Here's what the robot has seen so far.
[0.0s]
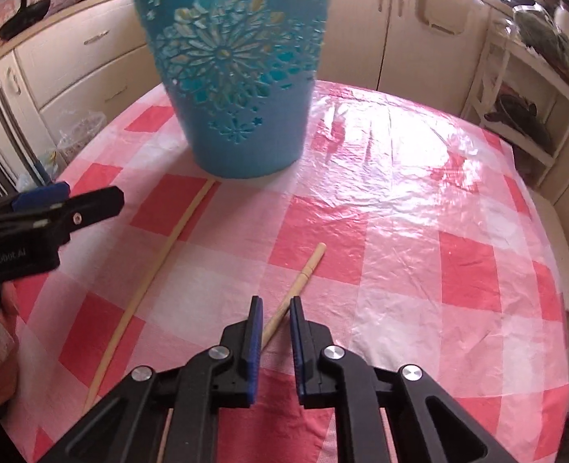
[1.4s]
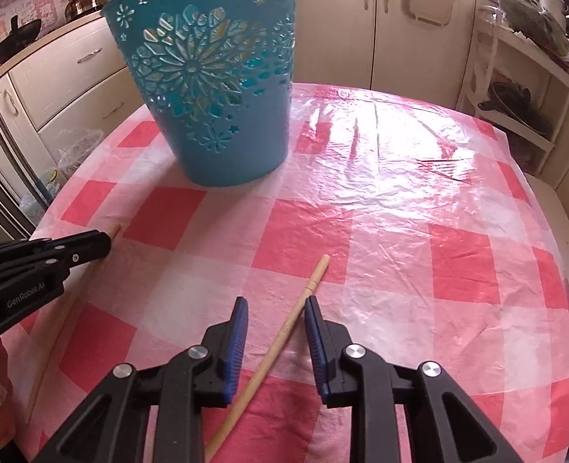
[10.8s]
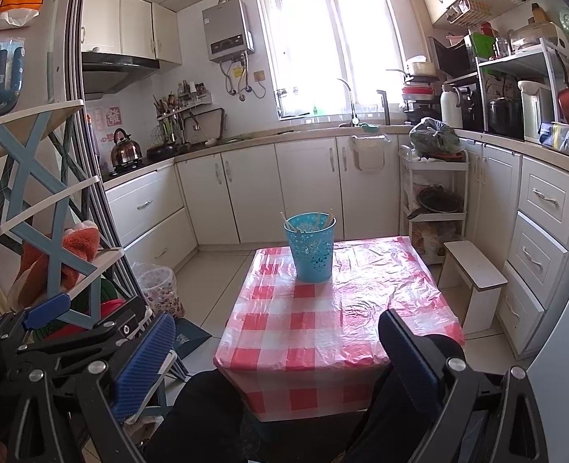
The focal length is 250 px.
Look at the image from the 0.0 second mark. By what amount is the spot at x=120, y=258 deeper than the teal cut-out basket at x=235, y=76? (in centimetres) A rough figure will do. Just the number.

3

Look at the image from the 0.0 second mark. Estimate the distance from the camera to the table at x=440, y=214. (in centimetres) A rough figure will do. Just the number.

17

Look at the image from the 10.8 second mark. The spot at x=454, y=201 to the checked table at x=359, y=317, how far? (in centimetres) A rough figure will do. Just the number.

110

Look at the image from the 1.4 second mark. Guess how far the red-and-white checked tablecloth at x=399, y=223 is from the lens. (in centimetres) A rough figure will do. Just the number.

16

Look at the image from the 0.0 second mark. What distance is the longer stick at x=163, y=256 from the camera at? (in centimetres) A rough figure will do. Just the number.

15

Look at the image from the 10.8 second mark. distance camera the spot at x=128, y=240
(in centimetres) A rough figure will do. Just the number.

122

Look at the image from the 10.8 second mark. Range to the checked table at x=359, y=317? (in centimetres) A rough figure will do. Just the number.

51

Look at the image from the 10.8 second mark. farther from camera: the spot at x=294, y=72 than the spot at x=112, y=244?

Yes

